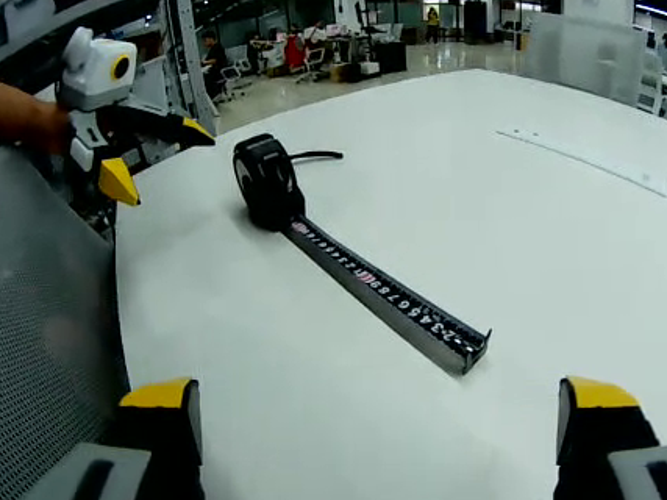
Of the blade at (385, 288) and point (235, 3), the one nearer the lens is the blade at (385, 288).
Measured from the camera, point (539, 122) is 0.50 metres away.
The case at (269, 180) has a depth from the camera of 0.31 metres.
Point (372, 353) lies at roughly 0.21 metres from the camera.
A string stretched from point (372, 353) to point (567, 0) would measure 5.99 metres.
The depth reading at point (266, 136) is 0.32 metres.
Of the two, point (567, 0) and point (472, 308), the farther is point (567, 0).
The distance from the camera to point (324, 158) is 0.46 metres.
